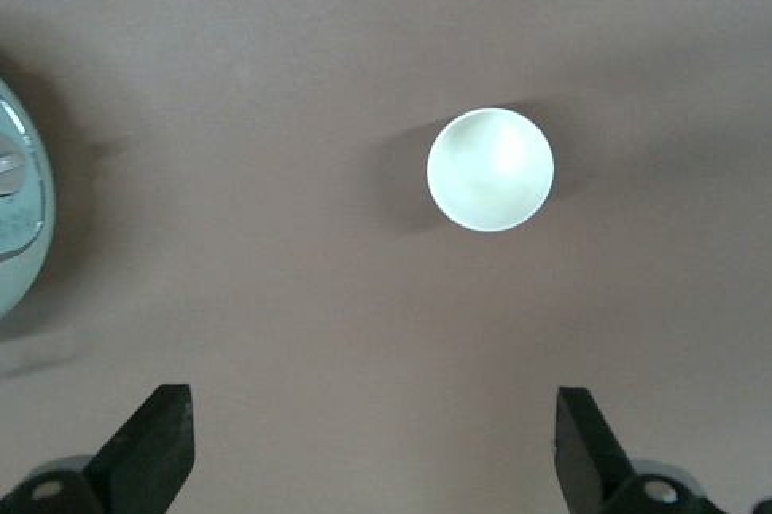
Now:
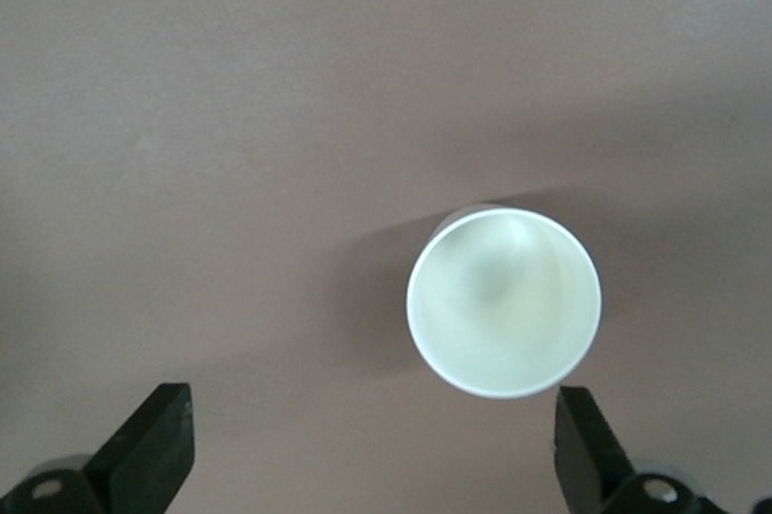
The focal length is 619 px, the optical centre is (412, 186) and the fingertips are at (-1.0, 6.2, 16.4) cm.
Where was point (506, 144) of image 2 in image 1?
[498, 66]
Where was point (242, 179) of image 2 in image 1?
[309, 94]
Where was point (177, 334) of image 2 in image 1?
[263, 206]
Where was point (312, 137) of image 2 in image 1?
[358, 63]
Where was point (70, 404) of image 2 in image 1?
[191, 256]
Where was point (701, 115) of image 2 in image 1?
[642, 46]
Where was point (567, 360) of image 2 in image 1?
[530, 211]
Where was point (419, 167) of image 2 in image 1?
[435, 83]
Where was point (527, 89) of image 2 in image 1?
[514, 27]
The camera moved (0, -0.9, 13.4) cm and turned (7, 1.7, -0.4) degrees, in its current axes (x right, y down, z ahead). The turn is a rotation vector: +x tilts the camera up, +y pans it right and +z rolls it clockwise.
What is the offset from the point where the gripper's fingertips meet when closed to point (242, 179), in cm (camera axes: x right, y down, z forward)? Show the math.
Match in image 1: (309, 94)
Lens distortion: small
Corrected for the turn = (309, 94) rotated by (-7, -1.7, 0.4) degrees = (292, 169)
Parallax in x = 292 − 242 = 50 px
Pixels from centre = 292 − 412 = -120 px
Depth = (focal length × move right − pixels from centre × move ahead) ÷ parallax = (619 × 0 − (-120) × 13.4) ÷ 50 = (0 − (-1608)) ÷ 50 = 1608 ÷ 50 = 32.2 cm
Right of the camera = (x − centre x) × depth ÷ focal length = (242 − 412) × 32.2 ÷ 619 = -8.8 cm
Down from the camera = (y − centre y) × depth ÷ focal length = (179 − 186) × 32.2 ÷ 619 = -0.4 cm
From the fingertips = (right, down, depth) − fingertips = (-8.8, -0.4, 32.2) − (-1.0, 6.2, 16.4) = (-7.8, -6.6, 15.8) cm
Is that point where the fingertips would close? no
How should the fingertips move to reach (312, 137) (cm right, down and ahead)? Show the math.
Match in image 1: (358, 63)
Lens distortion: small
Corrected for the turn = (358, 63) rotated by (-7, -1.7, 0.4) degrees = (341, 139)
Parallax in x = 341 − 312 = 29 px
Pixels from centre = 341 − 412 = -71 px
Depth = (focal length × move right − pixels from centre × move ahead) ÷ parallax = (619 × 0 − (-71) × 13.4) ÷ 29 = (0 − (-951.4)) ÷ 29 = 951.4 ÷ 29 = 32.8 cm
Right of the camera = (x − centre x) × depth ÷ focal length = (312 − 412) × 32.8 ÷ 619 = -5.3 cm
Down from the camera = (y − centre y) × depth ÷ focal length = (137 − 186) × 32.8 ÷ 619 = -2.6 cm
From the fingertips = (right, down, depth) − fingertips = (-5.3, -2.6, 32.8) − (-1.0, 6.2, 16.4) = (-4.3, -8.8, 16.4) cm
Is that point where the fingertips would close? no
